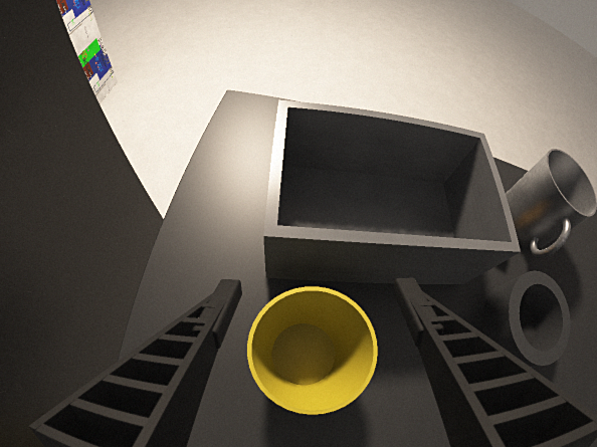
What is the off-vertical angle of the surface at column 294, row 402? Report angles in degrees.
11 degrees
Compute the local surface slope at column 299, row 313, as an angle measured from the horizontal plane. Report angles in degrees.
79 degrees
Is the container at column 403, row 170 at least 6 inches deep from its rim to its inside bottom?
No
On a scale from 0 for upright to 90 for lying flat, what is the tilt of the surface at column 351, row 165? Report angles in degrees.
0 degrees
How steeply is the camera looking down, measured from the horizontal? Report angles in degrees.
63 degrees
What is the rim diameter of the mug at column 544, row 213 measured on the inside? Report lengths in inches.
4 inches
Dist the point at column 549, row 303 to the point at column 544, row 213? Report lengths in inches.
4 inches
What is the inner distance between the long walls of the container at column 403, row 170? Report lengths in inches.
5 inches
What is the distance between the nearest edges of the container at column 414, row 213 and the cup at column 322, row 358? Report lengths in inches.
1 inch
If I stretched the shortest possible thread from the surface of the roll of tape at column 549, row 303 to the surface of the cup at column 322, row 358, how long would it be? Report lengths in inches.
6 inches
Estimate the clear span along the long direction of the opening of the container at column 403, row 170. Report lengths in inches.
8 inches
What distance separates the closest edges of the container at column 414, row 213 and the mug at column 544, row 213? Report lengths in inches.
3 inches
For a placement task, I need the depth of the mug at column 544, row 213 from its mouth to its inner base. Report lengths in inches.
4 inches
